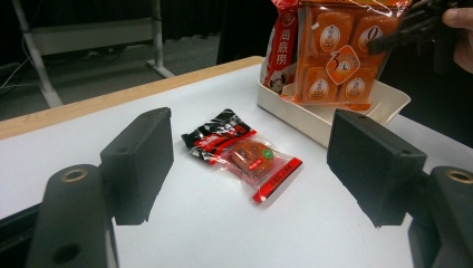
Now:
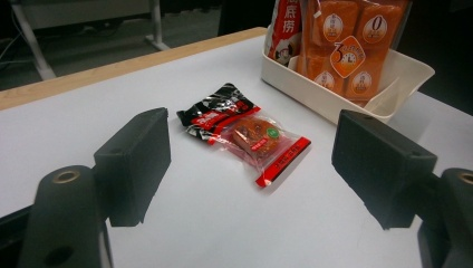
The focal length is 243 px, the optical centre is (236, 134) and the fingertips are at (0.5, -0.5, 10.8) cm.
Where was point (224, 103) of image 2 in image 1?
[224, 127]
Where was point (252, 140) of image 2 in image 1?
[249, 160]
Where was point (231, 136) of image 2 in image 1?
[230, 157]
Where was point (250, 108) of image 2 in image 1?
[247, 132]
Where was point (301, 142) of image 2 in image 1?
[293, 162]
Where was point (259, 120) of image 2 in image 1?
[255, 142]
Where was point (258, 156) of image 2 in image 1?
[255, 175]
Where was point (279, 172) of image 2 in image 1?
[273, 189]
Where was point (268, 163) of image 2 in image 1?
[263, 181]
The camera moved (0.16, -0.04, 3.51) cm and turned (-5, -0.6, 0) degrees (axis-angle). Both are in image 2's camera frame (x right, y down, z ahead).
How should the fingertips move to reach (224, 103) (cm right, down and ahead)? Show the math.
Match in image 1: (224, 127)
Lens distortion: small
Corrected for the turn = (224, 127) rotated by (5, 0.6, 0) degrees = (226, 106)
Disparity in y = 106 - 103 = 3 px, too small to triangulate
Depth ≈ 35.7 cm
Right of the camera = (x - centre x) * depth / focal length = (224 - 236) * 35.7 / 243 = -1.8 cm
Down from the camera = (y - centre y) * depth / focal length = (103 - 134) * 35.7 / 243 = -4.6 cm
From the fingertips = (right, down, depth) - fingertips = (-1.8, -4.6, 35.7) - (0.5, -0.5, 10.8) = (-2.3, -4.1, 24.9) cm
Between the fingers? no
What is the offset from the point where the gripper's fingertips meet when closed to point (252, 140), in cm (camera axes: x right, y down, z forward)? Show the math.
Match in image 1: (249, 160)
Lens distortion: small
Corrected for the turn = (249, 160) rotated by (5, 0.6, 0) degrees = (251, 139)
Disparity in x = 251 - 252 = -1 px, too small to triangulate
Depth ≈ 29.5 cm
Right of the camera = (x - centre x) * depth / focal length = (252 - 236) * 29.5 / 243 = 1.9 cm
Down from the camera = (y - centre y) * depth / focal length = (140 - 134) * 29.5 / 243 = 0.7 cm
From the fingertips = (right, down, depth) - fingertips = (1.9, 0.7, 29.5) - (0.5, -0.5, 10.8) = (1.4, 1.2, 18.7) cm
Between the fingers? no
